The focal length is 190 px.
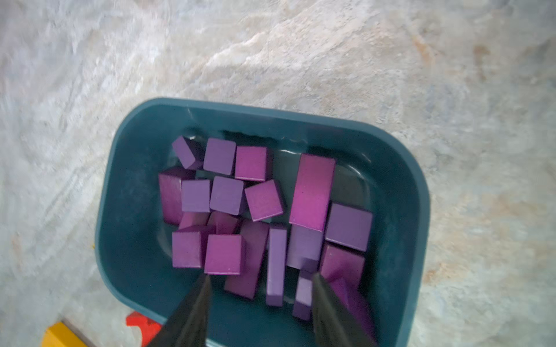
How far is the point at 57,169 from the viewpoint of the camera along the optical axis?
0.250 metres

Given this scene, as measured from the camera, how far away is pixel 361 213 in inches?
5.48

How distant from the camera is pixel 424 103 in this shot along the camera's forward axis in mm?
161

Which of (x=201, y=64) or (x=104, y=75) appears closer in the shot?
(x=201, y=64)

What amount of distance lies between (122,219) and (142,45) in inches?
7.51

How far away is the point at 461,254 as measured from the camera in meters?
0.147

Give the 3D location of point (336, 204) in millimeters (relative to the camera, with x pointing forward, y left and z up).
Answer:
(144, -52, -22)

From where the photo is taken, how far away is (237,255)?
153 millimetres

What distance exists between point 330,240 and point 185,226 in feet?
0.398

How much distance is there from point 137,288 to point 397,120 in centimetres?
25.4

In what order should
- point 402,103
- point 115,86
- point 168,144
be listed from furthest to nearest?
1. point 115,86
2. point 168,144
3. point 402,103

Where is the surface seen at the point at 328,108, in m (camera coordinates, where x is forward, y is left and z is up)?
(0.179, -0.058, 0.055)

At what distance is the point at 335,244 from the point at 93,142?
0.956 feet

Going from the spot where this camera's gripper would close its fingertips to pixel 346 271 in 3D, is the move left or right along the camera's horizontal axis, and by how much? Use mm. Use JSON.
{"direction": "right", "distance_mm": 57}

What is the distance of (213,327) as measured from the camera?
0.455ft

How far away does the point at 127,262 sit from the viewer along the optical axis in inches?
7.04

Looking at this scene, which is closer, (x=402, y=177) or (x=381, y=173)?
(x=402, y=177)

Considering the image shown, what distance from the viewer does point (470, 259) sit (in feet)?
0.479

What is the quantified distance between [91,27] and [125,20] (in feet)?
0.175

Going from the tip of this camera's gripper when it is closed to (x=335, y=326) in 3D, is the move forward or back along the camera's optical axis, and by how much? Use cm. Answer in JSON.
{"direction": "back", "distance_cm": 3.0}

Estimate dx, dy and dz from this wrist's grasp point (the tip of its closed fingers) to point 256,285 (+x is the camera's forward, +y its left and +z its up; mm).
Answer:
(69, 8, -37)

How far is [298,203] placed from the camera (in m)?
0.146

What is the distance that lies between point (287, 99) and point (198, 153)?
0.319 feet

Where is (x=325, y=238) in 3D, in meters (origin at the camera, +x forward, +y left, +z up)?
(0.146, -0.045, -0.046)

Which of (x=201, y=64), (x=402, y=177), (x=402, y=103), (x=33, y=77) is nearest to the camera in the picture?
(x=402, y=177)

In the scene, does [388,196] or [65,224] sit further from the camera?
[65,224]

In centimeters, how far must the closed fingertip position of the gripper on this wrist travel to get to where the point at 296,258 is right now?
6.1
